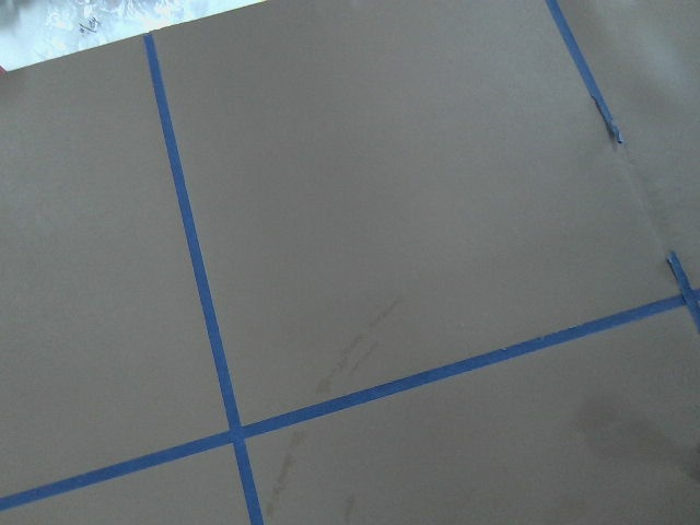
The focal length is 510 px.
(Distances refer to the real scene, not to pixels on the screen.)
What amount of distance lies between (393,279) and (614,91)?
0.919 feet

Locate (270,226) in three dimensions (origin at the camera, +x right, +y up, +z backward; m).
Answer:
(-0.073, 0.035, -0.463)

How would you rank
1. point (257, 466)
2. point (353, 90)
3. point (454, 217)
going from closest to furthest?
point (257, 466), point (454, 217), point (353, 90)

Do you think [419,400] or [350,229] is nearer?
[419,400]

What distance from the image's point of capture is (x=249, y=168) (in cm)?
47.7

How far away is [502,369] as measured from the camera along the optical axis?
0.426 metres

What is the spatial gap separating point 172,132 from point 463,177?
27.9 centimetres

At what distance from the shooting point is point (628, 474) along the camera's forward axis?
0.404m

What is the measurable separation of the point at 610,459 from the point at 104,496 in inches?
16.17

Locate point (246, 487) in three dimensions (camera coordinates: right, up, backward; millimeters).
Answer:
(-84, -180, -412)

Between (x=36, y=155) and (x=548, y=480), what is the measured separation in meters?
0.542

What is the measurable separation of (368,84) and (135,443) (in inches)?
15.15

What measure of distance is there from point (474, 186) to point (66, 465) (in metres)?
0.425

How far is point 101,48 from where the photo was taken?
51.2cm

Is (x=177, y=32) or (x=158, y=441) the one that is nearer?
(x=158, y=441)

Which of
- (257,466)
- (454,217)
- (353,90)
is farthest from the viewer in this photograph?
(353,90)

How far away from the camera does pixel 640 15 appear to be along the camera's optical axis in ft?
1.643

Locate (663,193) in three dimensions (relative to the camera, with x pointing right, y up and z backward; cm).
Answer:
(28.2, 6.5, -45.7)

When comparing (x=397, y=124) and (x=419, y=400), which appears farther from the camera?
(x=397, y=124)

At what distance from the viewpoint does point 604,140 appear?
18.55 inches

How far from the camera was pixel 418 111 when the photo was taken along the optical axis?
0.485m

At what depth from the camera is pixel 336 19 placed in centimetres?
51.1

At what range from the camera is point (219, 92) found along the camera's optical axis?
496 mm
